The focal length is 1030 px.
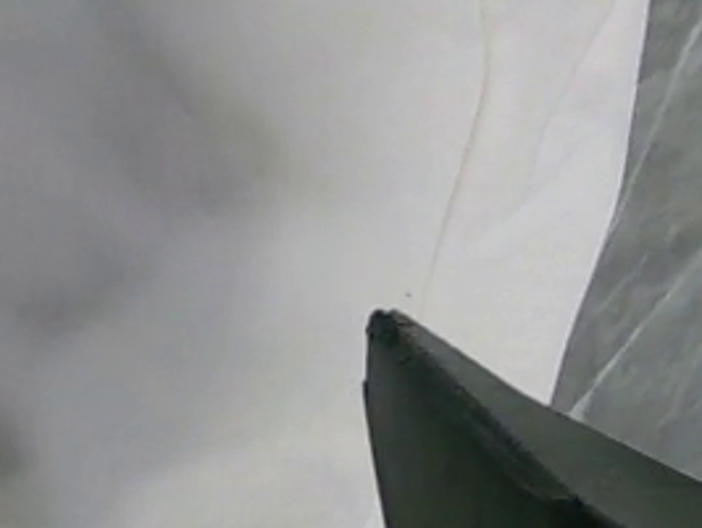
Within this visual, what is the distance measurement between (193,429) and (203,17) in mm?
74

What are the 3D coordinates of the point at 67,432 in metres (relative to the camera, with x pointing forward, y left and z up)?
(0.159, 0.045, -0.027)

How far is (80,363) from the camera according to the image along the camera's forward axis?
158 millimetres

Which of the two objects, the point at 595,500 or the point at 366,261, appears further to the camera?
the point at 366,261

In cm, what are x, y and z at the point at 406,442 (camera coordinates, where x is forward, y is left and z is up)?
(12.8, -0.6, -2.1)

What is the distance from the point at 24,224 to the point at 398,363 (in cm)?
5.6

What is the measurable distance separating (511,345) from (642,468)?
171 mm

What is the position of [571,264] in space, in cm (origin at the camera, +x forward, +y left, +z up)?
(27.2, -5.4, 0.0)

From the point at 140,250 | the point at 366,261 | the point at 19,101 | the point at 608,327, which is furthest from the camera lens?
the point at 608,327

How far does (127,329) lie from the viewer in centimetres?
16.4

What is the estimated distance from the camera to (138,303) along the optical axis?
6.45 inches

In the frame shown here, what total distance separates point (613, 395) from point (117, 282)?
0.791 ft

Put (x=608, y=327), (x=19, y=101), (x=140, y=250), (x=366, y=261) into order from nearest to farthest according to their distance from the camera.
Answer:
(x=19, y=101) < (x=140, y=250) < (x=366, y=261) < (x=608, y=327)

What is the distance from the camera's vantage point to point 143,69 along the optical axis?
15.2cm

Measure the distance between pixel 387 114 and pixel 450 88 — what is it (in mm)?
18

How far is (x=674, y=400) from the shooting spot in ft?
1.342

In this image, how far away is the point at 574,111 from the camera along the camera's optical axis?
25.1 cm

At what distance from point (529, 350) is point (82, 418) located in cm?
14.2

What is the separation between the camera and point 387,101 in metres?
0.196

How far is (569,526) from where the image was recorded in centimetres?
8.0

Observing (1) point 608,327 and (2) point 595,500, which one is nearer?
(2) point 595,500

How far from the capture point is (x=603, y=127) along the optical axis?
0.263 m
